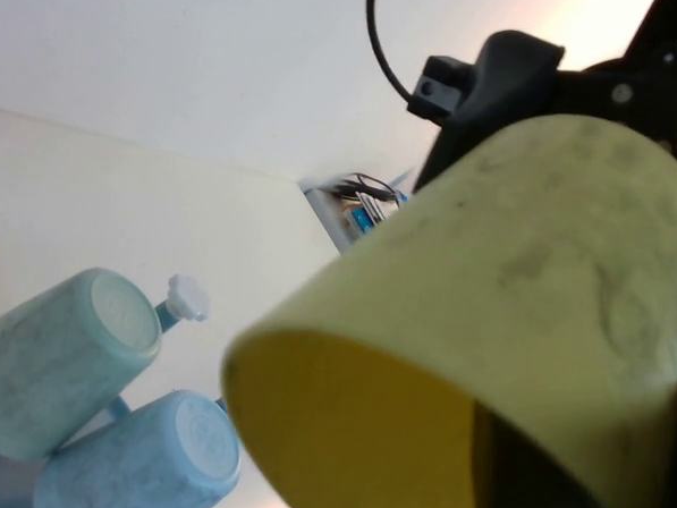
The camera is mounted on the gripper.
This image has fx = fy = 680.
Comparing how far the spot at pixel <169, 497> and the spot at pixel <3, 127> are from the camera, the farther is the spot at pixel <3, 127>.
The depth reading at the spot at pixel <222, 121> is 0.83m.
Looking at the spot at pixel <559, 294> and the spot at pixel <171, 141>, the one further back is the spot at pixel <171, 141>.
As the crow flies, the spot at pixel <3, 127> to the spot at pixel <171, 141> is 0.20m.
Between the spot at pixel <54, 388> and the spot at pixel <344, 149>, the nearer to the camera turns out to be the spot at pixel <54, 388>.
